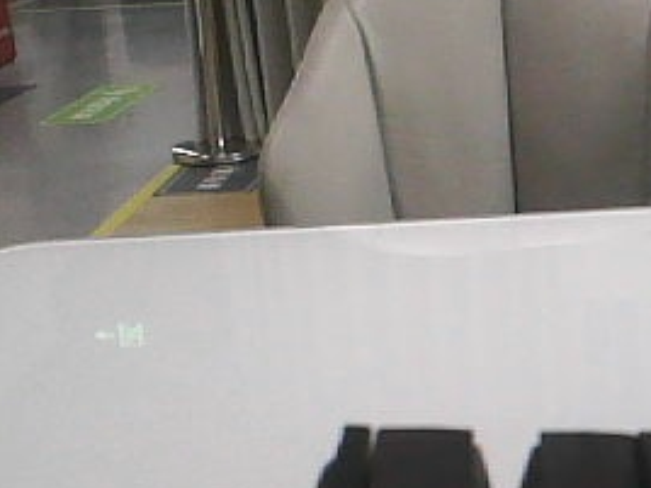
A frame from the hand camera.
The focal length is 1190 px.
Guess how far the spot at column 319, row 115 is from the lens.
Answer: 109cm.
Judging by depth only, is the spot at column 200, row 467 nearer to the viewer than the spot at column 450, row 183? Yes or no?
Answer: Yes.
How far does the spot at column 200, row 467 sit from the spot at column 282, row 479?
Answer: 4cm.
